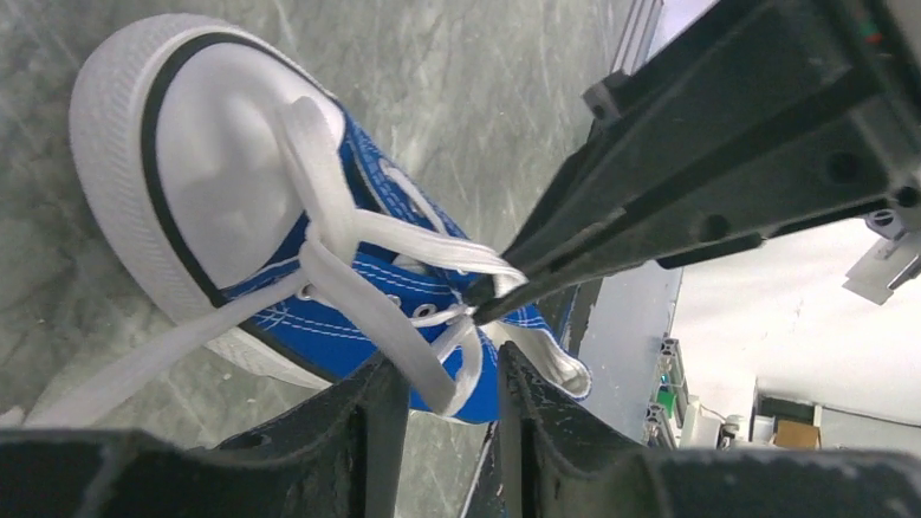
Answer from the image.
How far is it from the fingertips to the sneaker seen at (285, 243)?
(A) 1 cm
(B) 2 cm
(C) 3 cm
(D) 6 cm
D
